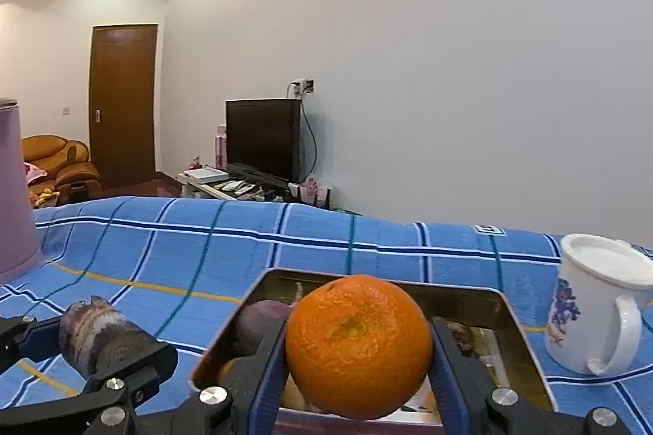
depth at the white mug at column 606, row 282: 20.5 cm
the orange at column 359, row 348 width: 4.3 cm
